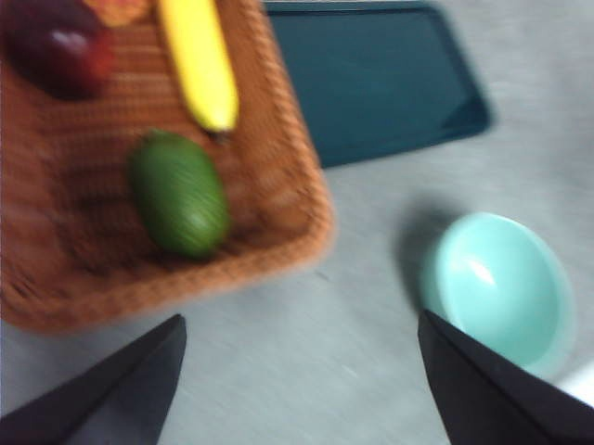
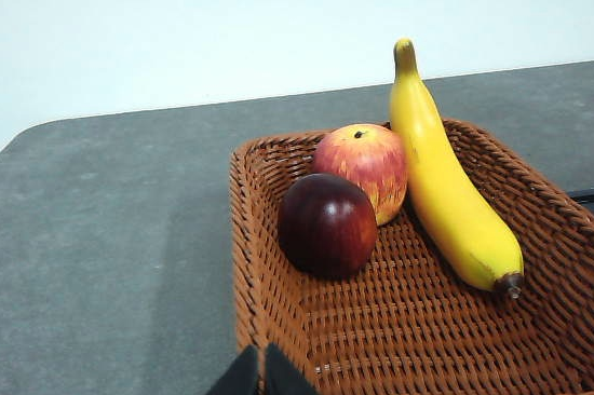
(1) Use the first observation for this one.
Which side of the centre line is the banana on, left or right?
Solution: Left.
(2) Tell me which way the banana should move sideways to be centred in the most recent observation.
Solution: Left.
